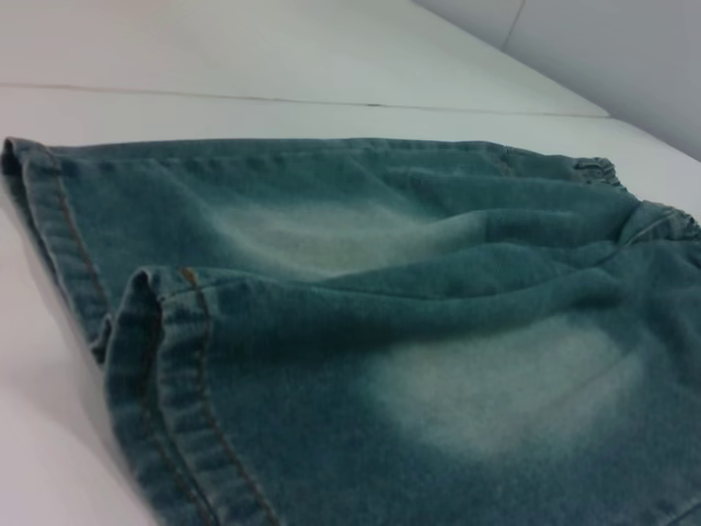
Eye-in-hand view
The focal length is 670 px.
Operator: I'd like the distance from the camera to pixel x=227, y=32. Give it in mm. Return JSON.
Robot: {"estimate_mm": 687}
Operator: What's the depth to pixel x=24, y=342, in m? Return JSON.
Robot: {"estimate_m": 0.257}
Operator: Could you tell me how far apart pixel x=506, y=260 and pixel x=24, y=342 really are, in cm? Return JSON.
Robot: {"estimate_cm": 24.9}
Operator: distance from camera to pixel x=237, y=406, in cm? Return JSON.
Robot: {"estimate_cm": 24.5}
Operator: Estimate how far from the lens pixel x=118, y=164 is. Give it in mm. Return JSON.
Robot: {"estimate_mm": 378}
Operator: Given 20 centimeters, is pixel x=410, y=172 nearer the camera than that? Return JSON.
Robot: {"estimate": false}
